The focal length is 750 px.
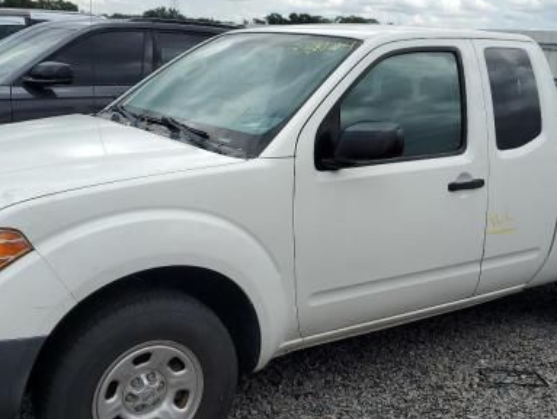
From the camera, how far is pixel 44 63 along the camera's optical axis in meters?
5.87

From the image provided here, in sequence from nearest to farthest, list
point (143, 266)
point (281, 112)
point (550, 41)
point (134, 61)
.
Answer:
point (143, 266) → point (281, 112) → point (134, 61) → point (550, 41)

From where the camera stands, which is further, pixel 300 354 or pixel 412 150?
pixel 300 354

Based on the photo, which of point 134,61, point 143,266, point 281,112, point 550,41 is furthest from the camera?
point 550,41

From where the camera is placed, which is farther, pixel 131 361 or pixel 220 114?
pixel 220 114

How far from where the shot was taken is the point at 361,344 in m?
4.40

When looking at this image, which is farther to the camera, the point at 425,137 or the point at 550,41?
the point at 550,41

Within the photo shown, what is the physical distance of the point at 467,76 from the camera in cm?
381

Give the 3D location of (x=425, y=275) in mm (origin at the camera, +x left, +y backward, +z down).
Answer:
(-717, -3662, 323)

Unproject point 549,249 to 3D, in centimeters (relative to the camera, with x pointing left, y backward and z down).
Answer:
(-151, -418, 22)

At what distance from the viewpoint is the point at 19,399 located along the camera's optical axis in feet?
8.50

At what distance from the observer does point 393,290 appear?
3559mm

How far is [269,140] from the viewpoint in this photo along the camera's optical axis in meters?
3.15

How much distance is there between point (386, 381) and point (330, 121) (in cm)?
148

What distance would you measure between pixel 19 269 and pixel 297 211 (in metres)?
1.15

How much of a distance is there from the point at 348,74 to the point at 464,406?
1711 mm

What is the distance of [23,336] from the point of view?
2.54 meters

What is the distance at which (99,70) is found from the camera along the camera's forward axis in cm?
643

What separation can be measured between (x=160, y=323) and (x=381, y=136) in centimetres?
116

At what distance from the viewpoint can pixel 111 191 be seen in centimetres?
271

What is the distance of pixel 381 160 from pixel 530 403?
1.48 metres

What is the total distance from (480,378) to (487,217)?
0.89 meters

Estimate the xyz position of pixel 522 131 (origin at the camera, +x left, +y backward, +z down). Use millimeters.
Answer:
(-1282, -3959, -408)
